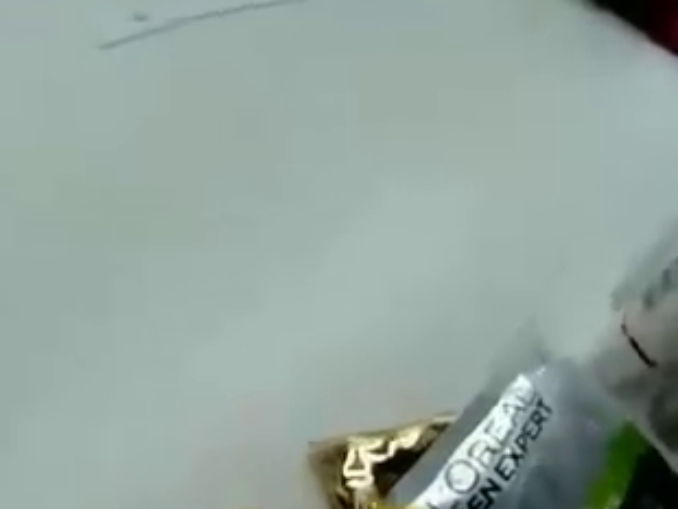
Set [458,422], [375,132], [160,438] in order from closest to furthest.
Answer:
1. [160,438]
2. [458,422]
3. [375,132]

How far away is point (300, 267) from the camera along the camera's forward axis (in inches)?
7.44

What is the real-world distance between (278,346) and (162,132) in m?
0.135

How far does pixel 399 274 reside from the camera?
7.76 inches

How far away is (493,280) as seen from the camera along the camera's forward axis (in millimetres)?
206

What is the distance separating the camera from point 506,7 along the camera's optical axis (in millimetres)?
495

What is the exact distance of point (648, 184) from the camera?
12.11 inches

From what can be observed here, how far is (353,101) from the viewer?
0.893 feet

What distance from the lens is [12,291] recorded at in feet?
0.506

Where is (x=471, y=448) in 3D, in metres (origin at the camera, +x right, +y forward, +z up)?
(0.049, 0.152, -0.069)

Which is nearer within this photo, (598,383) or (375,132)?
(598,383)

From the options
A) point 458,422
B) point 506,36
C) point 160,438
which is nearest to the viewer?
point 160,438

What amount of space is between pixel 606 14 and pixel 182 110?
87.4 cm

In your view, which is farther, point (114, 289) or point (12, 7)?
point (12, 7)

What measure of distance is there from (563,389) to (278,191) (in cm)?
15.5

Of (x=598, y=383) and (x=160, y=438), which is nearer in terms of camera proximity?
(x=160, y=438)

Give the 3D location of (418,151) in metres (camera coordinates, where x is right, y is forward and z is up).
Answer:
(0.045, 0.253, 0.058)

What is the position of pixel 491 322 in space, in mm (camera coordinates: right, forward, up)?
(66, 192, -28)

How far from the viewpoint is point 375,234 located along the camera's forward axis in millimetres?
208

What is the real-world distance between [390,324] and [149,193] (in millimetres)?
121

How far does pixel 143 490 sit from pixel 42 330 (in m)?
0.073

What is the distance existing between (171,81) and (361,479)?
0.789 feet

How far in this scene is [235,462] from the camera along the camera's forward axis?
0.136m
